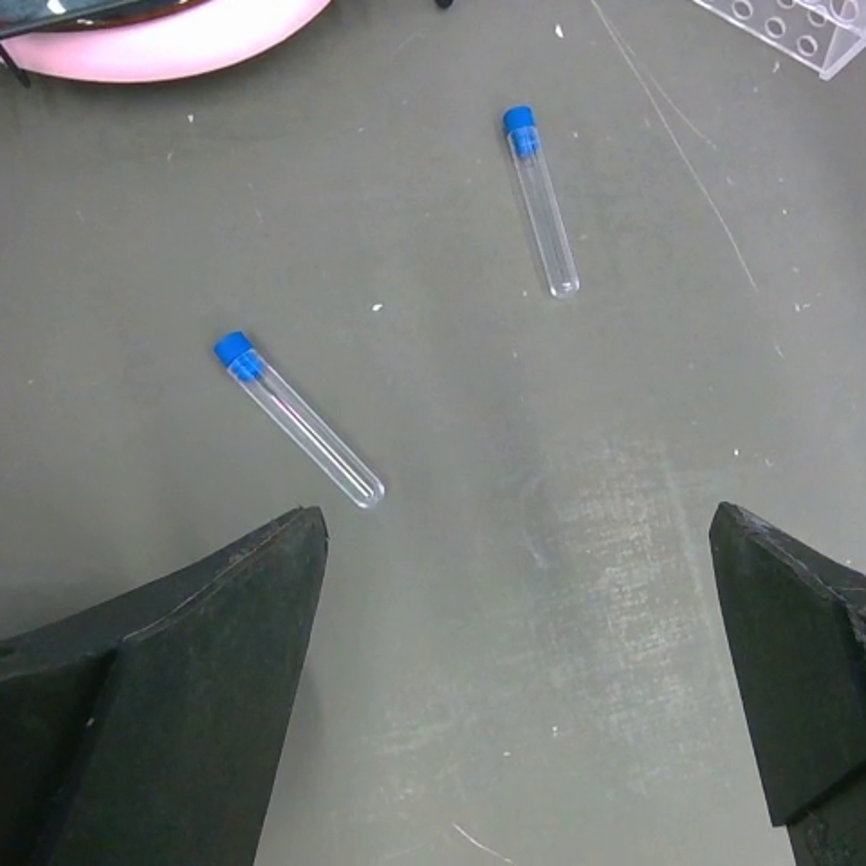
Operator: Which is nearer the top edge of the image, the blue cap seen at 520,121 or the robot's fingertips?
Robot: the blue cap seen at 520,121
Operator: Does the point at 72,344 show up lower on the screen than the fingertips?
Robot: no
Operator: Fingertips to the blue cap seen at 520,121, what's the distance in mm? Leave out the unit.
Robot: 218
